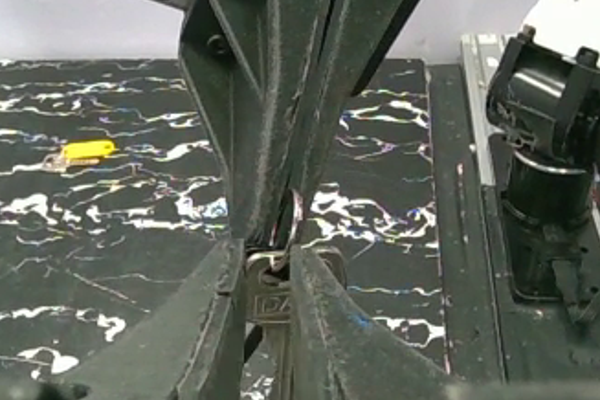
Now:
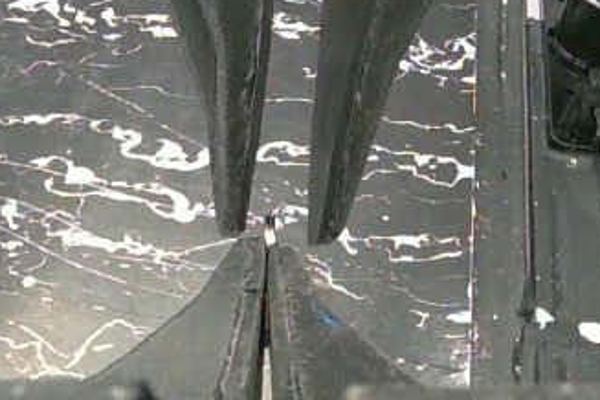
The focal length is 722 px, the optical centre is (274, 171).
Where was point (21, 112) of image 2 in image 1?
[10, 308]
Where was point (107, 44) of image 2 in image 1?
[92, 239]
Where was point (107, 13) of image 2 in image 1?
[92, 211]
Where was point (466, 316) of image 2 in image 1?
out of view
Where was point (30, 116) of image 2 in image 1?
[18, 311]
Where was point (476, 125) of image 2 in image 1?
[442, 287]
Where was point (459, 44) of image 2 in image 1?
[420, 214]
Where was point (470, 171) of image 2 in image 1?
[441, 331]
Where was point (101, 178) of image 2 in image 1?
hidden
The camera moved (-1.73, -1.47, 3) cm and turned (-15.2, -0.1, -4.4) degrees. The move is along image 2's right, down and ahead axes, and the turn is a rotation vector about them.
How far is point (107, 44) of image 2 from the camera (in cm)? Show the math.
Match in image 1: (92, 239)
Lens distortion: small
With the camera's turn undone = (92, 239) rotated by (15.2, 0.1, 4.4) degrees = (94, 32)
Parallax in x = 94 - 107 = -13 px
Pixels from centre = 94 - 274 = -180 px
Depth = (focal length * move right - pixels from centre * move ahead) / parallax = (722 * (-1.73) - (-180) * 3) / (-13) = (-1249.06 - (-540)) / (-13) = -709.06 / (-13) = 54.5 cm
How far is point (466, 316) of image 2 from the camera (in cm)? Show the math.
Match in image 1: out of view, so can't triangulate
Depth: about 40.7 cm
